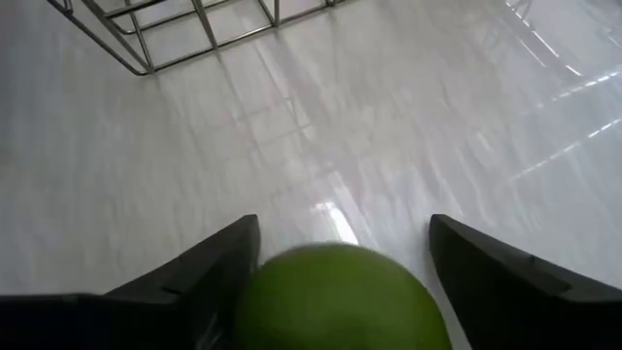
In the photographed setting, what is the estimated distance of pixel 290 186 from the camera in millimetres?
119

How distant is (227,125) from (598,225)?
0.478 feet

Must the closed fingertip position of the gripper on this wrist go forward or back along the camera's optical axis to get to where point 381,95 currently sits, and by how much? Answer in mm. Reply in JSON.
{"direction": "forward", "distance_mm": 25}

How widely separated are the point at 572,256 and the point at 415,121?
0.074m

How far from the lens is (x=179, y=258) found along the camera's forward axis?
0.075 meters

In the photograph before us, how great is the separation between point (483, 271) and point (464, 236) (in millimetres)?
11

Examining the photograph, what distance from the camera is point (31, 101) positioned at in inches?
5.07

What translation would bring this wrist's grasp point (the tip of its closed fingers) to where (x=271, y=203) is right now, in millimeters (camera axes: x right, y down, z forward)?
(-26, -9, 7)

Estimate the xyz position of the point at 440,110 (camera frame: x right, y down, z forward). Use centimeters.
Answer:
(5.4, -2.8, 13.2)

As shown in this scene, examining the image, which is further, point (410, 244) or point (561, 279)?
point (410, 244)

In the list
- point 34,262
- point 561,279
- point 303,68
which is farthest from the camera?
point 303,68

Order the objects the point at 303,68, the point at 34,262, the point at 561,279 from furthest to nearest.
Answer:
the point at 303,68 > the point at 34,262 > the point at 561,279

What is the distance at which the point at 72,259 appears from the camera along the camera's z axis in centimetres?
10.7

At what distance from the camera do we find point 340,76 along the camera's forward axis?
0.137m

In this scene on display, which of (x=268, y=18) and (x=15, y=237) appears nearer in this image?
(x=15, y=237)

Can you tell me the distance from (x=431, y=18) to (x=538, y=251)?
0.368 ft

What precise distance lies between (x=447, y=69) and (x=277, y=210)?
9.8 centimetres

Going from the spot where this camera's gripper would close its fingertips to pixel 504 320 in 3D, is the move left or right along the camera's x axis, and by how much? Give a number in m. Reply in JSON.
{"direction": "right", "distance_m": 0.033}

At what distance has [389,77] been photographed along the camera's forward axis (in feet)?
0.452

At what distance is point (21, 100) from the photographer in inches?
5.07

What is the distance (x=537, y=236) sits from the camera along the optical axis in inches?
4.48

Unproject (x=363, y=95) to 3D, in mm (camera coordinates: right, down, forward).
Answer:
(22, -34, 134)

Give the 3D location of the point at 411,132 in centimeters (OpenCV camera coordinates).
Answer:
(4.0, -1.8, 12.8)

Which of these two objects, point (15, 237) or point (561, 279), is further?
point (15, 237)

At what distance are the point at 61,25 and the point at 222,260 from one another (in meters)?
0.145

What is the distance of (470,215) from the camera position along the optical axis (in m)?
0.117

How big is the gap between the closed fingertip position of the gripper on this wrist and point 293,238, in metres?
0.018
